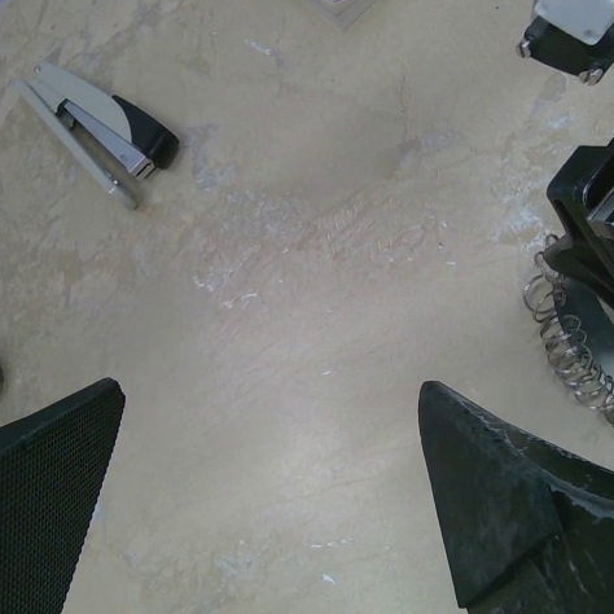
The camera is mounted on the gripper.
Question: What is the Euclidean distance from the gripper fingertips to the stapler near (65, 101)? I need it in cm.
Answer: 35.2 cm.

